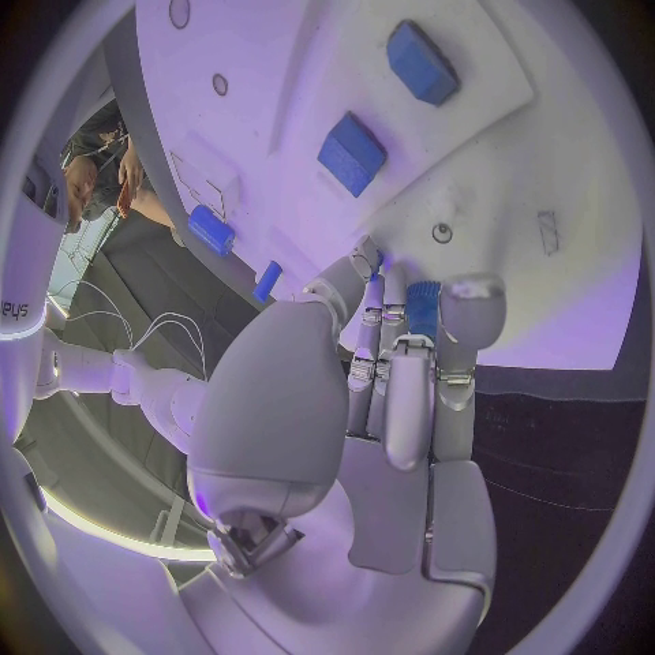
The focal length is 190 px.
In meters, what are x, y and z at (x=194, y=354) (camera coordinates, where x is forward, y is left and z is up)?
(0.992, 0.867, -0.129)

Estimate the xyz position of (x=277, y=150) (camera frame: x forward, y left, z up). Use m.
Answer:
(0.093, 0.033, 0.088)

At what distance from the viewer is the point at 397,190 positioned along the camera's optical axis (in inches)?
2.87

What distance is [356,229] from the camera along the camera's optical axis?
11.4 centimetres

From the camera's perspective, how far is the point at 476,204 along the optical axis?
0.061 m

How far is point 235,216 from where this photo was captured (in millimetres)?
190

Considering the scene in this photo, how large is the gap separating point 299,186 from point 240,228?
0.453 ft

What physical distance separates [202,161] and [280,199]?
0.078 m

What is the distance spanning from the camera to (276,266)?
199mm

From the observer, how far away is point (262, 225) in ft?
0.572

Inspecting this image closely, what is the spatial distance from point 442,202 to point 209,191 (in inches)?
7.21

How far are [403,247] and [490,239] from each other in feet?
0.172

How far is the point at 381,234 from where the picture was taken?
110 millimetres

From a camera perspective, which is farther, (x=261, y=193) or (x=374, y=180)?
(x=261, y=193)

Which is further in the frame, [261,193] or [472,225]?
[261,193]

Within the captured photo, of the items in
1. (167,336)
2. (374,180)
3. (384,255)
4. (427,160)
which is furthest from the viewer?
(167,336)

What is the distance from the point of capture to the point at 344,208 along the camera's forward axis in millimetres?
102

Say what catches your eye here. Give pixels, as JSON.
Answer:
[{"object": "board", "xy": [545, 179]}]
